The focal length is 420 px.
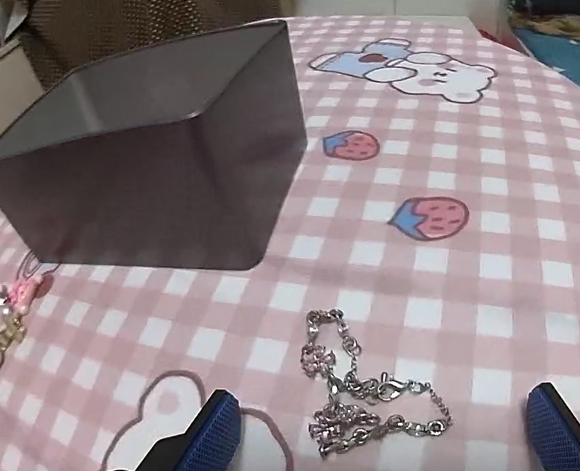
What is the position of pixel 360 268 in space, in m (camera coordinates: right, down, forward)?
(0.026, 0.012, 0.156)

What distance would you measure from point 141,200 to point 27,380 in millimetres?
97

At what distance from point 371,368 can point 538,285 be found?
6.9 centimetres

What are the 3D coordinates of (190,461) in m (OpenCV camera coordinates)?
(-0.025, 0.049, 0.084)

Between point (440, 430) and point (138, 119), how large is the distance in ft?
0.445

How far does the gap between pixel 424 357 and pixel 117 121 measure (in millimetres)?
131

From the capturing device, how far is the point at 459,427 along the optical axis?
0.105 meters

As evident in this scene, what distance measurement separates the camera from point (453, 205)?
6.68 inches

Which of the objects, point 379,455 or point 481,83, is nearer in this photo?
point 379,455

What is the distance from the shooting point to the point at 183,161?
0.437ft

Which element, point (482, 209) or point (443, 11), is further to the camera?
point (443, 11)

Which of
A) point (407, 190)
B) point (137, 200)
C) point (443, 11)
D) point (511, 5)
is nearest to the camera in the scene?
point (137, 200)

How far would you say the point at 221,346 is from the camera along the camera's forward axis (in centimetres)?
14.5

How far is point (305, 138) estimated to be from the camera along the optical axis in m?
0.221

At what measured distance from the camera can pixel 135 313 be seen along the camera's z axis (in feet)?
0.544

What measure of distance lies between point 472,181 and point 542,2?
1.256 meters

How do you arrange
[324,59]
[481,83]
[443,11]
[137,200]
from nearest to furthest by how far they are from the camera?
[137,200]
[481,83]
[324,59]
[443,11]

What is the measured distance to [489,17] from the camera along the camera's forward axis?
4.270 feet

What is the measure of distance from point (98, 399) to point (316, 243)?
0.351 ft

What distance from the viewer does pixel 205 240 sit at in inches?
6.29

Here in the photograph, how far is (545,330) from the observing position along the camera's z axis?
119 mm

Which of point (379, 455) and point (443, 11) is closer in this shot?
point (379, 455)

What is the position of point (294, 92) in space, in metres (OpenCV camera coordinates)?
(0.000, -0.069, 0.196)
